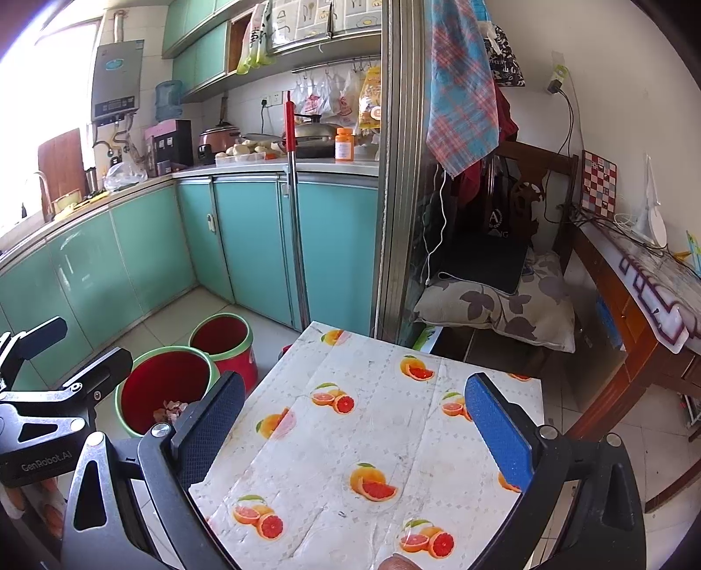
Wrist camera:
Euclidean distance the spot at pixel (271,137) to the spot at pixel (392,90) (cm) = 57
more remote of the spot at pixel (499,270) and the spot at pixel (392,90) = spot at pixel (499,270)
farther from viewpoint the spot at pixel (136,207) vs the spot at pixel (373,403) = spot at pixel (136,207)
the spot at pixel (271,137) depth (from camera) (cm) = 78
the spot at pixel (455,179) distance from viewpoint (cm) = 77
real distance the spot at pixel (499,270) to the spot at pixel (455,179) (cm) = 33
